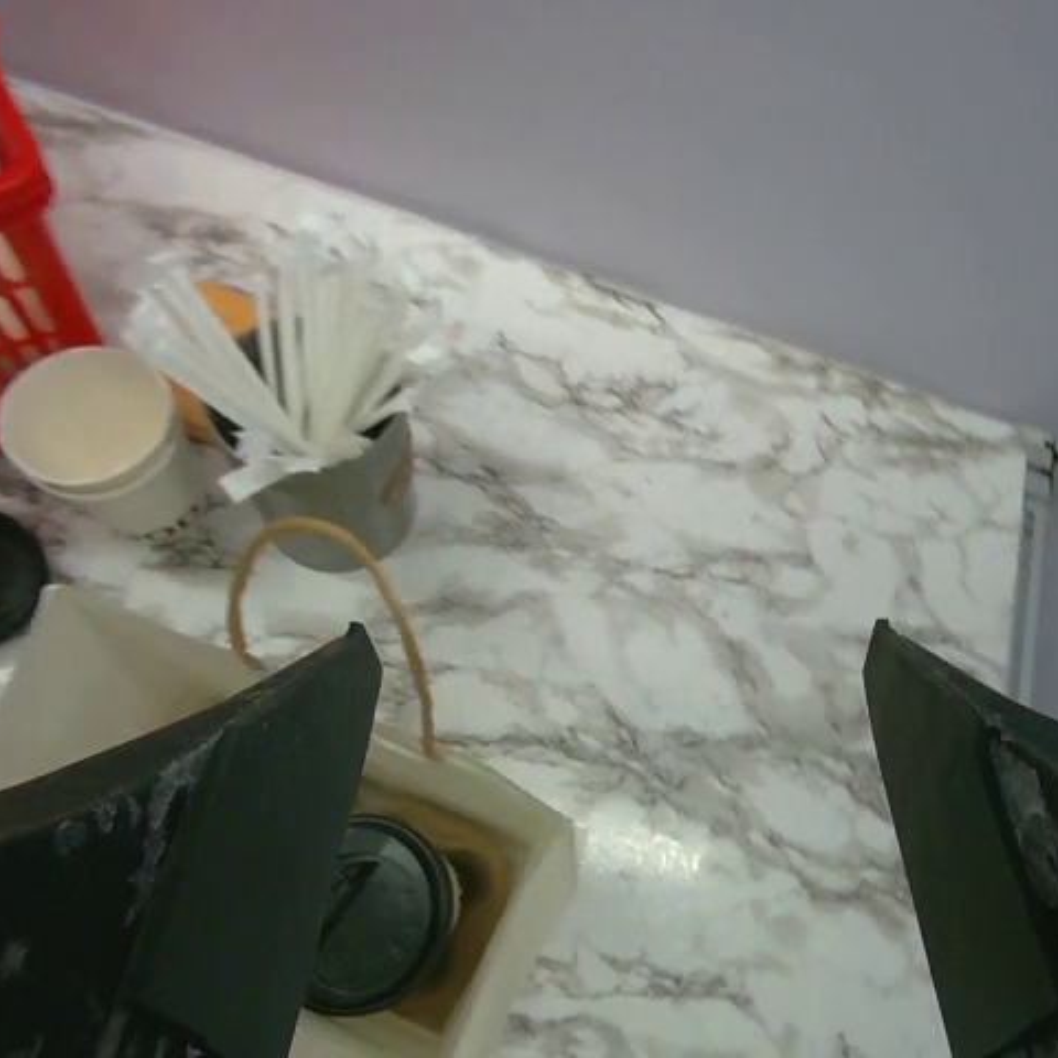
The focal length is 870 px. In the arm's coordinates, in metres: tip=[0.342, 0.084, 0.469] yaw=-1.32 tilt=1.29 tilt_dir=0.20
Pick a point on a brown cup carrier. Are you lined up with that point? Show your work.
Brown cup carrier: at (479, 854)
Spot straight below the gripper: (538, 796)
Gap right in the image ≈ -0.021 m
Gap up in the image ≈ -0.010 m
Image right, in the arm's axes = (cos(yaw), sin(yaw)) = (cos(-1.32), sin(-1.32)) = (0.248, -0.969)
Image up, in the arm's axes = (-sin(yaw), cos(yaw)) = (0.969, 0.248)
Move = gap right × image right + gap up × image up = -0.021 × (0.248, -0.969) + (-0.010) × (0.969, 0.248) = (-0.015, 0.018) m
Target = tip + move = (0.342, 0.084) + (-0.015, 0.018) = (0.327, 0.102) m
Length of the move = √((-0.015)² + 0.018²) = 0.023 m
Lined up (within 0.02 m)? 0.023 ≥ 0.02, so no
